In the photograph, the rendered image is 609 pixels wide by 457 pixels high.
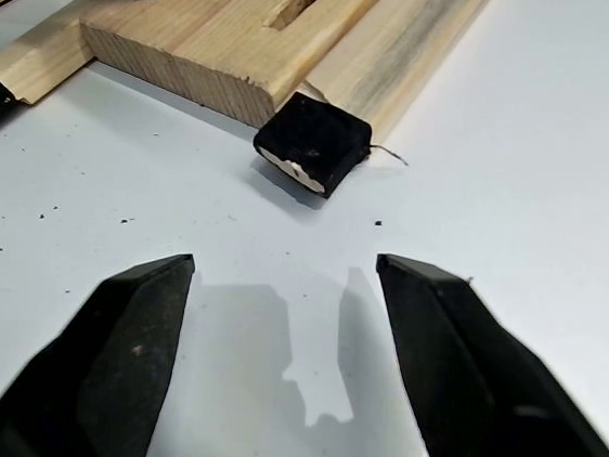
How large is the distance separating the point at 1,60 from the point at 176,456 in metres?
0.216

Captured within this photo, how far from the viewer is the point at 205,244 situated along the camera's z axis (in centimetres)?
12.0

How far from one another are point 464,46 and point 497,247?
99 millimetres

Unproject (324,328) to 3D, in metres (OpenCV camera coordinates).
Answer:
(0.006, 0.031, 0.099)

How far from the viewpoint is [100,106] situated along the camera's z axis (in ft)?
0.551

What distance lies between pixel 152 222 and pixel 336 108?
0.081m

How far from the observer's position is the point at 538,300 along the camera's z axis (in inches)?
3.82

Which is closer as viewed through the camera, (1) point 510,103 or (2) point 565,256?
(2) point 565,256

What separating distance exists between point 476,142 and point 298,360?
0.102 meters

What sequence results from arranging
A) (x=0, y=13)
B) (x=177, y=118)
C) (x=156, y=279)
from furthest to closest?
1. (x=0, y=13)
2. (x=177, y=118)
3. (x=156, y=279)

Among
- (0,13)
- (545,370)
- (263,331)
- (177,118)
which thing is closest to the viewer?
(545,370)

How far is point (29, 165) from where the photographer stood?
152 millimetres

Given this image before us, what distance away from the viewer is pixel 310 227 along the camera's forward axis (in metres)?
0.117

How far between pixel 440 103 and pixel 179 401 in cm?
14.4

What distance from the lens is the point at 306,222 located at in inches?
4.66

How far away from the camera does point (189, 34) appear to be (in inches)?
5.79

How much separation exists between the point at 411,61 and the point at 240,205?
8.4 cm

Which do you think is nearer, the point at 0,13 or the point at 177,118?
the point at 177,118

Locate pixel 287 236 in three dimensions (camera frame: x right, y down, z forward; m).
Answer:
(-0.006, 0.003, 0.117)

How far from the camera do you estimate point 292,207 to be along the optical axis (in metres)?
0.122

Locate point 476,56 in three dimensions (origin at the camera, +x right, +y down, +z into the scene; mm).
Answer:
(74, -74, 148)

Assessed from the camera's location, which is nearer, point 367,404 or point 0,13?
point 367,404

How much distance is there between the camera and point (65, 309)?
0.113m
